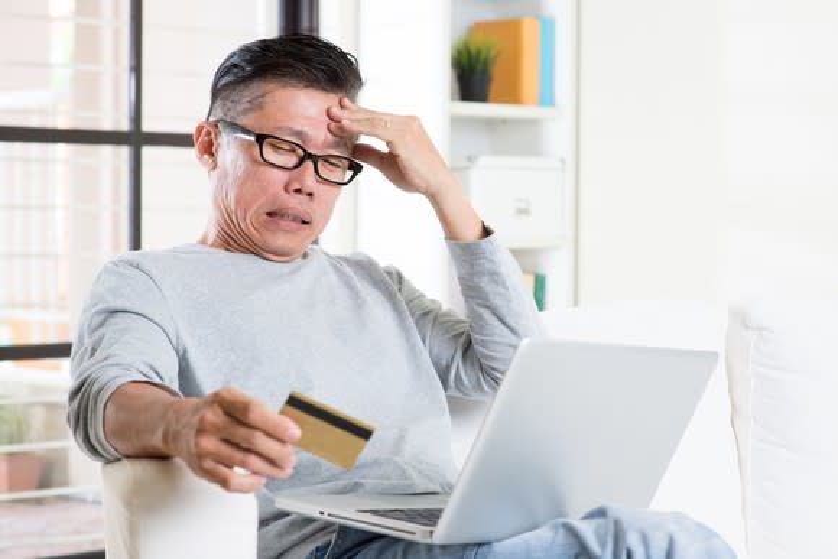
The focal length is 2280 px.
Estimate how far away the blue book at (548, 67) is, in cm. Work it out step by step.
Endpoints: (547, 16), (547, 107)
Physical size ≈ 25.0 cm
Size in the image = 107 - 16 = 91 px
Depth = focal length * physical size / size in the image = 2280 * 25.0 / 91 = 626.4 cm
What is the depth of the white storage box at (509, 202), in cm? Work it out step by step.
Endpoints: (453, 167), (564, 167)
Physical size ≈ 29.5 cm
Size in the image = 564 - 453 = 111 px
Depth = focal length * physical size / size in the image = 2280 * 29.5 / 111 = 605.9 cm
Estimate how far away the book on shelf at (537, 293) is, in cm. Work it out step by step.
Endpoints: (527, 271), (543, 310)
Physical size ≈ 11.6 cm
Size in the image = sqrt((543 - 527)^2 + (310 - 271)^2) = 42 px
Depth = focal length * physical size / size in the image = 2280 * 11.6 / 42 = 629.7 cm
